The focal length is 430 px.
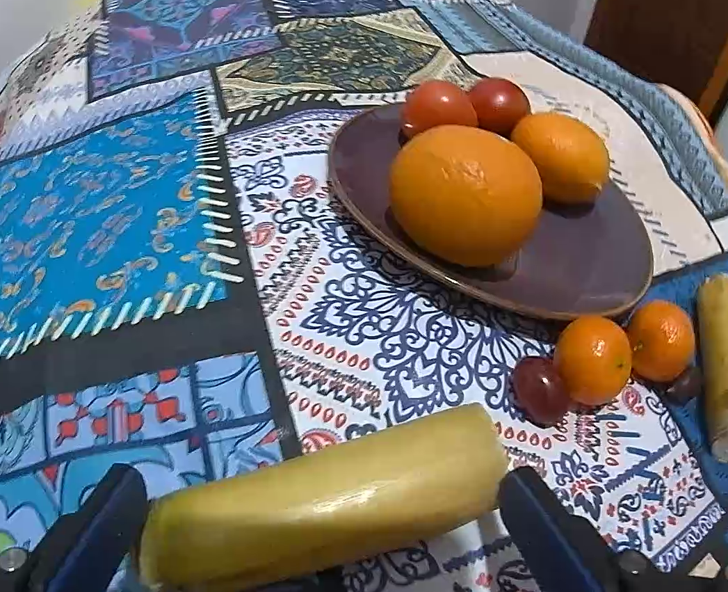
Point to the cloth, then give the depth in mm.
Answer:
(80,234), 195 mm

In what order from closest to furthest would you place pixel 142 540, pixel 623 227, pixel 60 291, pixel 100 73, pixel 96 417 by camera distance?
pixel 142 540
pixel 96 417
pixel 60 291
pixel 623 227
pixel 100 73

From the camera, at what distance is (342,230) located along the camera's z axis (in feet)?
0.663

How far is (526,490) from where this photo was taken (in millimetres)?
89

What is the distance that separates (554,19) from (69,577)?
7.978ft

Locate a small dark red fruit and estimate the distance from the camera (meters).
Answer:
[540,387], 0.146 meters

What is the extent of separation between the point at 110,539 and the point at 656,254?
0.309 metres

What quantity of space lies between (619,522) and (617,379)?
0.177 feet

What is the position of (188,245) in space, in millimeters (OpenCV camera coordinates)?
(-83, -26, 192)

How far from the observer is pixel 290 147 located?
23.9 cm

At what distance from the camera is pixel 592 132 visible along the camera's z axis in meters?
0.227

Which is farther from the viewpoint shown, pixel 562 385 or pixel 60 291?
pixel 60 291

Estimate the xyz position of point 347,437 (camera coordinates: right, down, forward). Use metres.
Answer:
(-0.005, 0.048, 0.140)

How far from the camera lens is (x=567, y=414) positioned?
0.154 metres

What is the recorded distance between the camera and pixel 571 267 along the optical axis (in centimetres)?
20.9

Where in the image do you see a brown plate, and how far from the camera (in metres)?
[587, 261], 0.214 metres

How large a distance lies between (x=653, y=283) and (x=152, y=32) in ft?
1.653

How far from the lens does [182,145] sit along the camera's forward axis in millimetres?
267

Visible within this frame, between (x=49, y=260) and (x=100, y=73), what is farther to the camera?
(x=100, y=73)

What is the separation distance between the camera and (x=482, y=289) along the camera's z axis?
0.170 m
